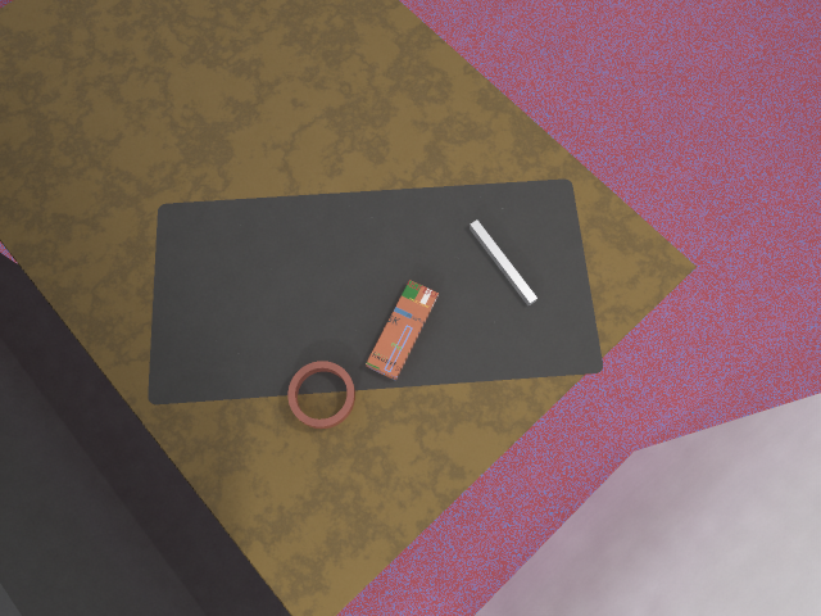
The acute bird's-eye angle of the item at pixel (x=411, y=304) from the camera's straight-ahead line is 24 degrees.
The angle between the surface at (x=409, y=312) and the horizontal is 0 degrees.
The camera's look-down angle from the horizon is 72 degrees.
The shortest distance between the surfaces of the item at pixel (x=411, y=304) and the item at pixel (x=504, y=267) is 10.9 cm.
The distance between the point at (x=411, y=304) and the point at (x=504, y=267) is 16.0 cm.
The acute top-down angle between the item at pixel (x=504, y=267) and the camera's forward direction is 35 degrees.
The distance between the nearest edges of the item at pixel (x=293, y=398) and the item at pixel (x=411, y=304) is 3.0 cm.
